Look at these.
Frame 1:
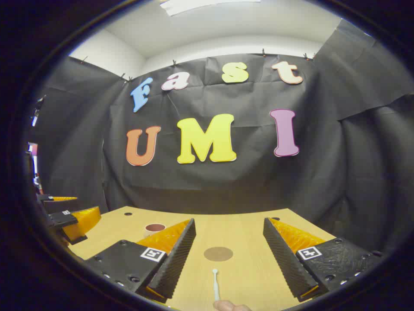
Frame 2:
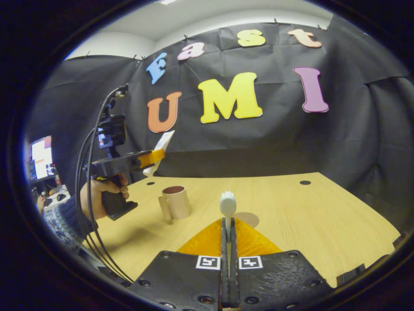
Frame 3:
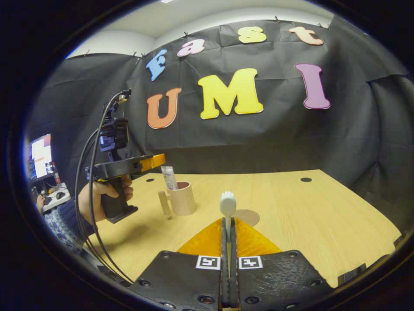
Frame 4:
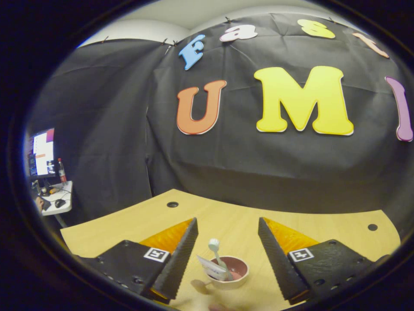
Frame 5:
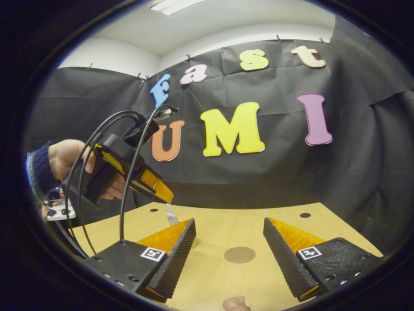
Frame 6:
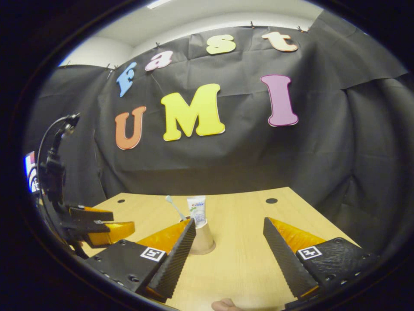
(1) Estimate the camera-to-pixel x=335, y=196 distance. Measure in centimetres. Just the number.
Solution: 50.5
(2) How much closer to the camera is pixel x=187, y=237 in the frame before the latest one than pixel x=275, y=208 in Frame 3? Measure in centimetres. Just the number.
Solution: 22.8
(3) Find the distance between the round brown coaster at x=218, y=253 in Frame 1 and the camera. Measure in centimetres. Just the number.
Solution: 35.5
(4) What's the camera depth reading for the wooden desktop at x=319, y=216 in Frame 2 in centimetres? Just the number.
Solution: 24.7
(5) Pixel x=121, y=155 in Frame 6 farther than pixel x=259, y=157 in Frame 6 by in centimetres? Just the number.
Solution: 22.8
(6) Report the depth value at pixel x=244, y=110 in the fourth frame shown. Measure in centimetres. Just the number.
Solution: 52.0
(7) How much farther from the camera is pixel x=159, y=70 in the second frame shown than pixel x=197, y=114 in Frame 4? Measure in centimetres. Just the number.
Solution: 29.3
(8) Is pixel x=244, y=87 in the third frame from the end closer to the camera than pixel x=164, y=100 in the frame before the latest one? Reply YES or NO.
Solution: YES.
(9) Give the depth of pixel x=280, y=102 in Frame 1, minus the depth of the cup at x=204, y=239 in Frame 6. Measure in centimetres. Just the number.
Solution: 45.3
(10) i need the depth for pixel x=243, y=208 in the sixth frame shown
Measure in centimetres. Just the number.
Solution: 51.8
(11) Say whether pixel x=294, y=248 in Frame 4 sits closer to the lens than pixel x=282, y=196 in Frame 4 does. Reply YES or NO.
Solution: YES.
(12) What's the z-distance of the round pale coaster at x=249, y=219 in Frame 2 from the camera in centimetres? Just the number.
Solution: 33.0
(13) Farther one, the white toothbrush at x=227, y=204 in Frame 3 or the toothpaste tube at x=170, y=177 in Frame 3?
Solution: toothpaste tube
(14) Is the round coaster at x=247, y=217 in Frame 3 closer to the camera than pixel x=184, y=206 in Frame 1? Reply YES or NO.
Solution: YES.
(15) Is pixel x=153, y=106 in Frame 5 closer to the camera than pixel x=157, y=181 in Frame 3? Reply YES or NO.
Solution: NO.
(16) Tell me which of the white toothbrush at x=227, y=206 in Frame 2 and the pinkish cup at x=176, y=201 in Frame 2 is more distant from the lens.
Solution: pinkish cup
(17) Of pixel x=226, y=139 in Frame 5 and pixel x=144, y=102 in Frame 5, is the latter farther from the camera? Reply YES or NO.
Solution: YES.
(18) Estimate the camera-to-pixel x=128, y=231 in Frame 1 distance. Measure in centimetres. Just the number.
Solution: 49.0
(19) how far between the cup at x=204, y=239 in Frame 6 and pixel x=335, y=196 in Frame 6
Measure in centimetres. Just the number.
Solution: 78.2
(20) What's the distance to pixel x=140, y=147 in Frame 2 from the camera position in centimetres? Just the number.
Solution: 102.9
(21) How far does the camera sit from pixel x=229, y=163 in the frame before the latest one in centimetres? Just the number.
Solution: 74.7
